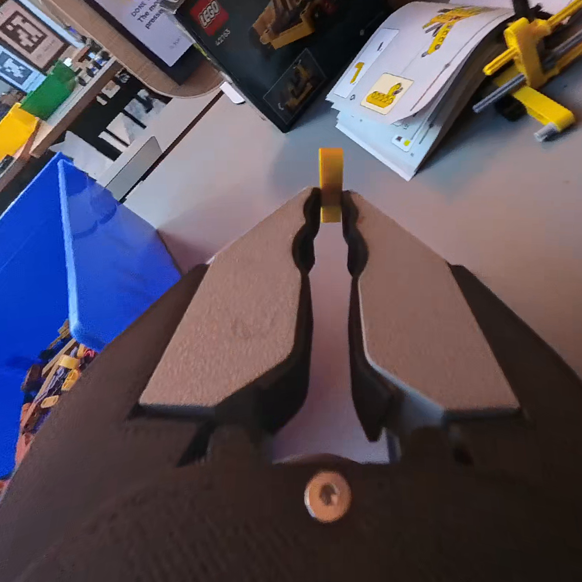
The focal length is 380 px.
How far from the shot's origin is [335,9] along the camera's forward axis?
0.269 metres

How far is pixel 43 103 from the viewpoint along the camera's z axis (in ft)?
5.739

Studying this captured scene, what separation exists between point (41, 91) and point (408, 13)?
2.019 m

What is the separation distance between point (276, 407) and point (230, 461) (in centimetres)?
1.6

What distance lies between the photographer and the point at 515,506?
51 millimetres

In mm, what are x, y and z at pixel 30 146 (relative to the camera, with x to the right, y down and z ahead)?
(-1028, -598, 1594)

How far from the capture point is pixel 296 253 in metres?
0.100

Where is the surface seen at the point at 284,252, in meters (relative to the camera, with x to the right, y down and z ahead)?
(-0.001, -0.011, 0.100)

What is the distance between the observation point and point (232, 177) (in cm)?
34.4

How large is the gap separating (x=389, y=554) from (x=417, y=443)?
0.016m

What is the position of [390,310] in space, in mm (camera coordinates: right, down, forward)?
(22, 3, 82)

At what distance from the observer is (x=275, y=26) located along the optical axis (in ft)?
0.849

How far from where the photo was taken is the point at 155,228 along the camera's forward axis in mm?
398

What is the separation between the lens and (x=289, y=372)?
74 mm

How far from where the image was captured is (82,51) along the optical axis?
6.679 ft
